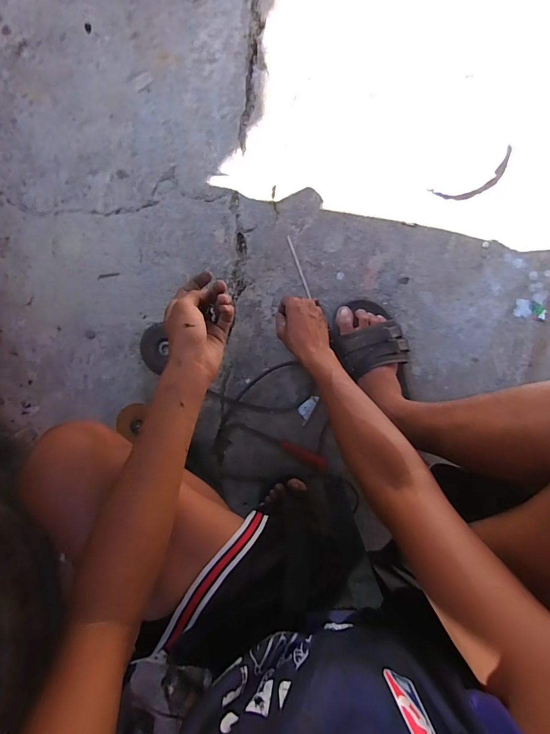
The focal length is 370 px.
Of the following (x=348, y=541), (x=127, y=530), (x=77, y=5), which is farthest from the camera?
(x=77, y=5)

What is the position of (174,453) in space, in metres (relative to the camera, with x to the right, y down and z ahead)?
(-0.103, 0.089, 0.383)

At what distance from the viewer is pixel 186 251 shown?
0.674m

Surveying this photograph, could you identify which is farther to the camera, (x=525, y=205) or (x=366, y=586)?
(x=525, y=205)

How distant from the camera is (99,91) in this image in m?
0.632

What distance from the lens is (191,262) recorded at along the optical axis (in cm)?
67.4

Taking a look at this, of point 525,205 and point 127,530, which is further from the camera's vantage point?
point 525,205

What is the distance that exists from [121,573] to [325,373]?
0.333 meters

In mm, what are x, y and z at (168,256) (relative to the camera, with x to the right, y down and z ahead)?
(-193, -200, 674)

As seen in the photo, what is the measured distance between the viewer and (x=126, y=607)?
333 mm

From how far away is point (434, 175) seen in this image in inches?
25.68

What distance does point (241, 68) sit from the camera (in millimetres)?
616

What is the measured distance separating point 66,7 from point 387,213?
0.623 m

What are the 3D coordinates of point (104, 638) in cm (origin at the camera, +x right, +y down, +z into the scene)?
(-14.2, 22.6, 31.1)

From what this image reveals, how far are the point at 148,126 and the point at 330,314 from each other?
453mm

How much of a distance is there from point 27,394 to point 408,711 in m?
0.754

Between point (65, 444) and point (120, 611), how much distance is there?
0.557 ft

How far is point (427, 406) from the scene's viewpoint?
0.496 meters

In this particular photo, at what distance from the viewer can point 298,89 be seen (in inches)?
24.38

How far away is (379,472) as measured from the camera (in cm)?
41.4

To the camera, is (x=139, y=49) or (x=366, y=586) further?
(x=139, y=49)

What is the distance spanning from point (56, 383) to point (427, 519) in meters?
0.677

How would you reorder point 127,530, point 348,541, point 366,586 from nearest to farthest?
point 127,530 < point 366,586 < point 348,541
